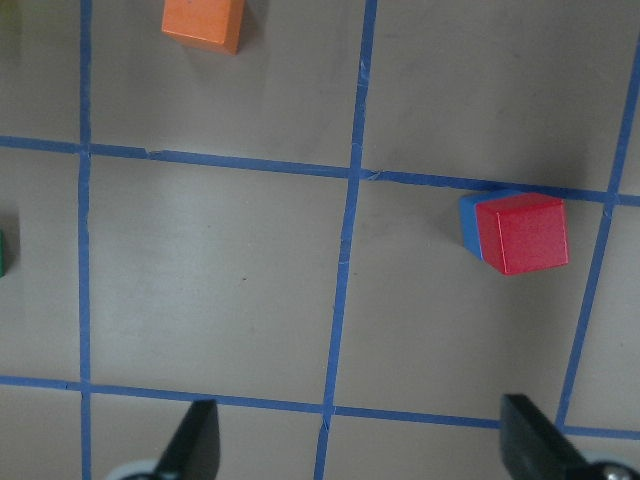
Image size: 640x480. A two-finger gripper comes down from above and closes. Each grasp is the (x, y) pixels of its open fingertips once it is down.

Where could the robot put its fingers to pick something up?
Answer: [[477, 271], [555, 186]]

